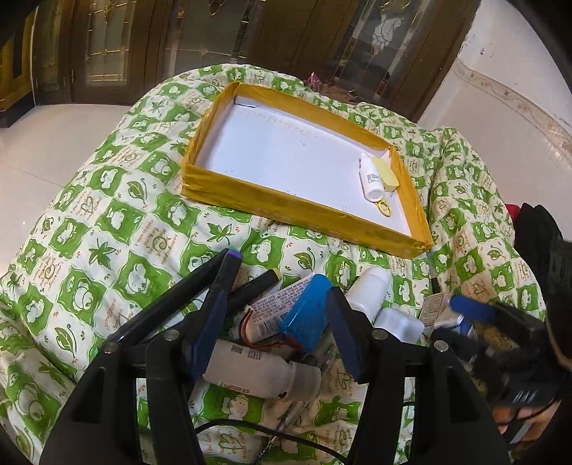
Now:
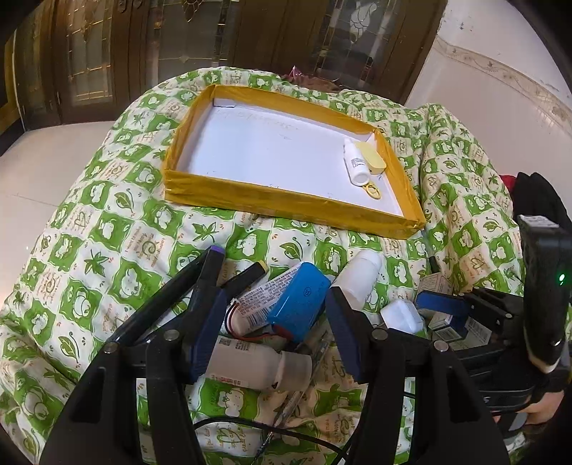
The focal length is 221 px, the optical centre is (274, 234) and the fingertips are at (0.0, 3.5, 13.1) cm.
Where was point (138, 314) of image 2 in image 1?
[145, 313]
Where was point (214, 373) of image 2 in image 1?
[223, 380]
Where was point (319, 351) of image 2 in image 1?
[324, 362]
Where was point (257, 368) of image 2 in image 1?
[265, 376]
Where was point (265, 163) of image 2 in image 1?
[282, 168]
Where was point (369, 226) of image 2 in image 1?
[380, 243]
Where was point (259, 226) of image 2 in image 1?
[274, 233]
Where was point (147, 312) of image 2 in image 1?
[155, 312]
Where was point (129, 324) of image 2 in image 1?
[134, 323]
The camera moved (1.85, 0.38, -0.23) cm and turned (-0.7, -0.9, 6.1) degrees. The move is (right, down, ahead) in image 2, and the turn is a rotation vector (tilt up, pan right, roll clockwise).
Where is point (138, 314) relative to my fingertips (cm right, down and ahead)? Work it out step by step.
In image 1: (145, 313)
Lens distortion: too large to triangulate
Estimated depth ≈ 13.4 cm
Right of the camera ≈ -10.1 cm
Down from the camera ≈ 6.0 cm
Offset = (right, down, depth) − fingertips = (-10.1, 6.0, 13.4) − (0.0, 3.5, 13.1) = (-10.1, 2.5, 0.3) cm
Is that point where the fingertips would close? no
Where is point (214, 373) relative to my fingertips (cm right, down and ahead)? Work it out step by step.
In image 1: (223, 380)
Lens distortion: too large to triangulate
Estimated depth ≈ 11.9 cm
Right of the camera ≈ -3.9 cm
Down from the camera ≈ 9.0 cm
Offset = (right, down, depth) − fingertips = (-3.9, 9.0, 11.9) − (0.0, 3.5, 13.1) = (-3.9, 5.5, -1.2) cm
Is that point where the fingertips would close? no
